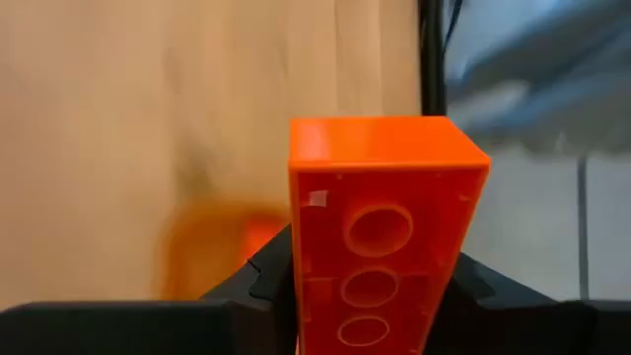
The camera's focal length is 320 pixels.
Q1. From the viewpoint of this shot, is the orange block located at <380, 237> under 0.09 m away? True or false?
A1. True.

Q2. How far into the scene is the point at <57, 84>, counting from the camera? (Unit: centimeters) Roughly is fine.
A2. 23 cm.

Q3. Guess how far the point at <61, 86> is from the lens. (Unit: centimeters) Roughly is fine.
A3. 23 cm.

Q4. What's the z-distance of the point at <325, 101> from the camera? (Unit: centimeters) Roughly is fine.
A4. 32 cm.

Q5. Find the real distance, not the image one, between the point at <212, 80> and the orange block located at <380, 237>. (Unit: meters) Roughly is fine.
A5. 0.25 m.

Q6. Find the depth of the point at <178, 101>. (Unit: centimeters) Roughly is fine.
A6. 26 cm.

